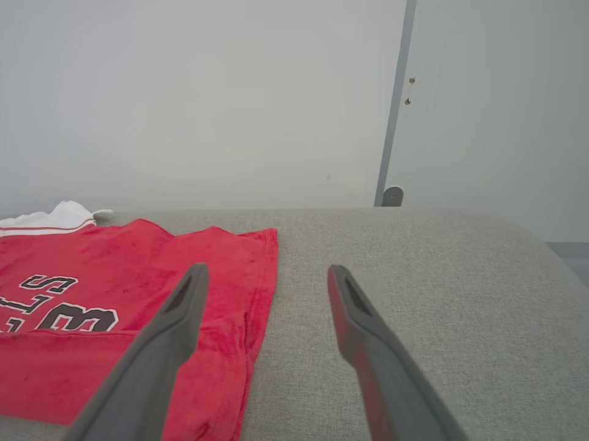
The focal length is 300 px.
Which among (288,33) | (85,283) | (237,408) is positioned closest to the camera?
(237,408)

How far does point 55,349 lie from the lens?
245mm

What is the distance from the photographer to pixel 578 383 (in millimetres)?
244

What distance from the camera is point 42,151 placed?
55.8 centimetres

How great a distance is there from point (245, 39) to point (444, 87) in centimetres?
37.0

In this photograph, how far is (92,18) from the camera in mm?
444

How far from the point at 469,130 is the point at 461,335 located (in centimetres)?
48.7

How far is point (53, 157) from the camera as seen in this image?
56.5cm

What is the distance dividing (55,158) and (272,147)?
1.478ft

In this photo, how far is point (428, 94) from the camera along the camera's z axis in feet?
1.90

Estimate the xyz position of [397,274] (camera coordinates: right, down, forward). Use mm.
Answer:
(109, 58, 334)

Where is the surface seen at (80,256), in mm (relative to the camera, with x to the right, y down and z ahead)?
(-266, 45, 347)

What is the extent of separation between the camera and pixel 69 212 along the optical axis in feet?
1.40

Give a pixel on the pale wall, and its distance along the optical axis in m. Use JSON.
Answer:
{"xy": [116, 92], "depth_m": 0.509}

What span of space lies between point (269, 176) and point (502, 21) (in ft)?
1.56

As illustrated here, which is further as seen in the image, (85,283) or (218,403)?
(85,283)

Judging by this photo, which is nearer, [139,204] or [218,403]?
[218,403]

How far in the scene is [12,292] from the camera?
0.984 ft
